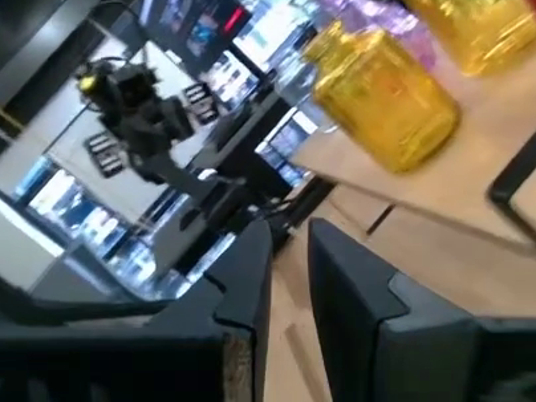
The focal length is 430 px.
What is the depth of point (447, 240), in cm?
43.0
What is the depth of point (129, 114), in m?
0.571
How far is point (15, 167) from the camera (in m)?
3.318
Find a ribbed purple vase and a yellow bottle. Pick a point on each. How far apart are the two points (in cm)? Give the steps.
Ribbed purple vase: at (364, 15), depth ≈ 36.1 cm
Yellow bottle: at (378, 94), depth ≈ 25.1 cm
Difference in the image plane ≈ 8.7 cm
Depth difference = 36.1 - 25.1 = 11.0 cm
Total distance = sqrt(difference in the image plane^2 + depth difference^2) = sqrt(8.7^2 + 11.0^2) = 14.0 cm
